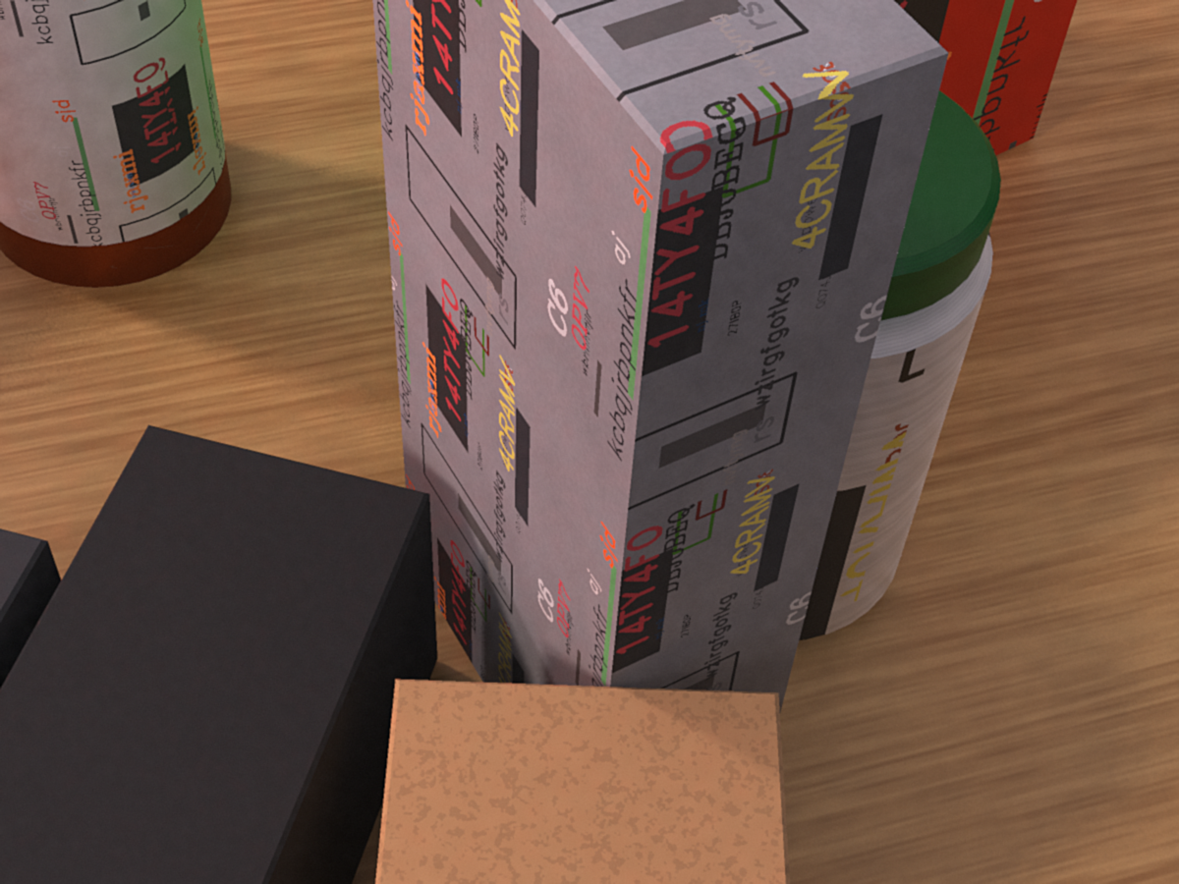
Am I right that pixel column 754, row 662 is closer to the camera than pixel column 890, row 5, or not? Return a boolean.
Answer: False
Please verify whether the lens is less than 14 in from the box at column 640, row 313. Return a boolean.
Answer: True
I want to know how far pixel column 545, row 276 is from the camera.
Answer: 9.9 in
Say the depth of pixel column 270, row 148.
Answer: 18.9 in
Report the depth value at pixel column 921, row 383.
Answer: 12.6 in
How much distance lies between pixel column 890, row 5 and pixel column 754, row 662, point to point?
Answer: 5.4 in
